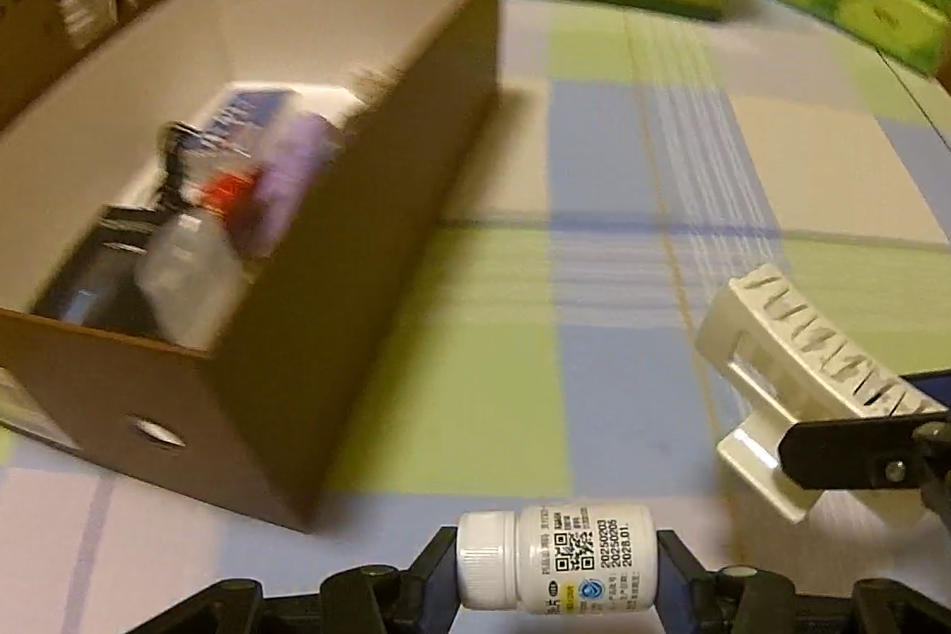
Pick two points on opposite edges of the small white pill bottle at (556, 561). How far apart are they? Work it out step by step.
Actual size ≈ 2.5 cm
Edges: (555, 505), (557, 615)
Apparent size = √((557 - 555)² + (615 - 505)²) = 110 px
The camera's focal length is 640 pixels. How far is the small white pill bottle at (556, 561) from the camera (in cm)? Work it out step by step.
Depth = focal length · actual size / apparent size = 640 · 2.5 / 110 = 14.5 cm
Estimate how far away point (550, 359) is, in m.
0.308
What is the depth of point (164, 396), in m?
0.166
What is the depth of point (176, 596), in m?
0.219
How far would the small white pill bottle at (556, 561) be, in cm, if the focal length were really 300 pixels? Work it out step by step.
Depth = focal length · actual size / apparent size = 300 · 2.5 / 110 = 6.8 cm
